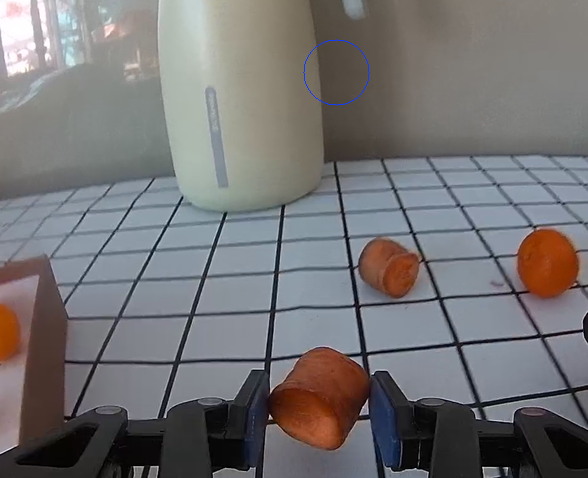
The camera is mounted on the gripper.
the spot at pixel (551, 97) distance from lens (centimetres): 46
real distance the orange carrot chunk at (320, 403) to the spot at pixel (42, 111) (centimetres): 52
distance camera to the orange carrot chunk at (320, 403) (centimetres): 13
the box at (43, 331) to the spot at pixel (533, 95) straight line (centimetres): 51
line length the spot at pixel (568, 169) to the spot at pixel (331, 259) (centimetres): 30
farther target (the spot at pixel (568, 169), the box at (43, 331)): spot at pixel (568, 169)
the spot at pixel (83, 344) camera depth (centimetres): 25
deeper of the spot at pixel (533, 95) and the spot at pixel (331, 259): spot at pixel (533, 95)
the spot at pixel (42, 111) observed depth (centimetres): 49
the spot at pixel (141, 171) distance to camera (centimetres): 52
